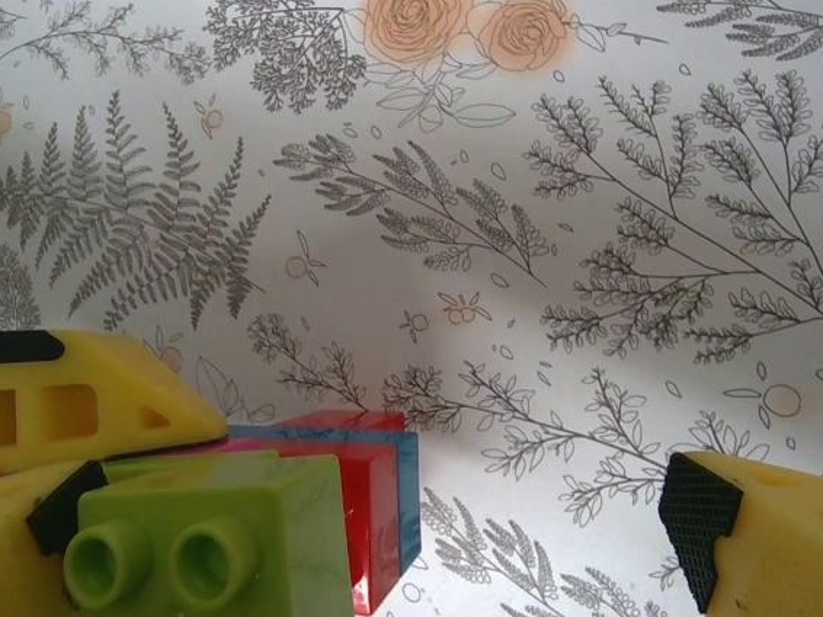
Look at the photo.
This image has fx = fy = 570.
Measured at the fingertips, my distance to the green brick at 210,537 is 3.0 centimeters.
